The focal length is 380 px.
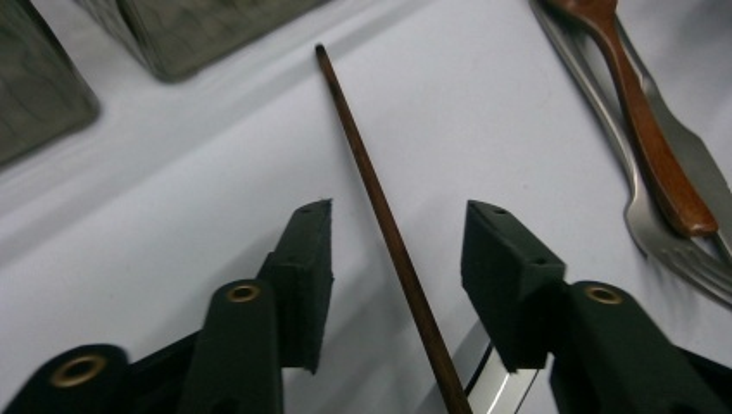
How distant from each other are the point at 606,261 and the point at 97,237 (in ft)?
0.60

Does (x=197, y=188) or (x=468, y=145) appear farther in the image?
(x=468, y=145)

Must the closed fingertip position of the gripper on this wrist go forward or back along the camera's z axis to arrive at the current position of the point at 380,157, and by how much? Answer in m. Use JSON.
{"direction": "forward", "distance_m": 0.038}

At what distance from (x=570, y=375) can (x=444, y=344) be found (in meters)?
0.06

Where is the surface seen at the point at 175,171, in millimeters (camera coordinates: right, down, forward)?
(-70, -13, 138)

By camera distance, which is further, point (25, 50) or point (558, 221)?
point (558, 221)

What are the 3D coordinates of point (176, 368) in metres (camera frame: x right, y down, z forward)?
(-0.032, 0.027, 0.063)

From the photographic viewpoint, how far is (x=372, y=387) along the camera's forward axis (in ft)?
0.38

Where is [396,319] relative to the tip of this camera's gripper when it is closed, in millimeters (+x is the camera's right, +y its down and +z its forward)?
(0, 30, 11)

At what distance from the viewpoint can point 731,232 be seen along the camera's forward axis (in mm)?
145

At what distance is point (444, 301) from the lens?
12.9 cm

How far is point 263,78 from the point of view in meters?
0.16

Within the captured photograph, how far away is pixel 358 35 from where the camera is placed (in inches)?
7.11

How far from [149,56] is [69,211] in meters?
0.06

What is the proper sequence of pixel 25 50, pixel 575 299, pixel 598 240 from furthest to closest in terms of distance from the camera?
pixel 598 240 → pixel 25 50 → pixel 575 299

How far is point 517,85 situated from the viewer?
18.0cm

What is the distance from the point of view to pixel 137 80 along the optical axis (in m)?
0.15

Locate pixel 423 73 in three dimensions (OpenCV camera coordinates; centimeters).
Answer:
(2.7, -6.3, 17.5)

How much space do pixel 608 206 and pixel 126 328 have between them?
0.18 metres

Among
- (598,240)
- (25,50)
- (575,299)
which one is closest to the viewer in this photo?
(575,299)

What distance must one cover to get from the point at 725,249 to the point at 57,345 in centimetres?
23.1

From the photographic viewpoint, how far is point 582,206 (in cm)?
15.4

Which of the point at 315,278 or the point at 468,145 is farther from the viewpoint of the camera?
the point at 468,145

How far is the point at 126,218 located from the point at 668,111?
0.770 ft

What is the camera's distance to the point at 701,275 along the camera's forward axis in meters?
0.13

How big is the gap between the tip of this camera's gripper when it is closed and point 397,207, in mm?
30

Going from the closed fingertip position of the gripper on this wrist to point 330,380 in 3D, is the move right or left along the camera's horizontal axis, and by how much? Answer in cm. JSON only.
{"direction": "left", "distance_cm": 2.0}
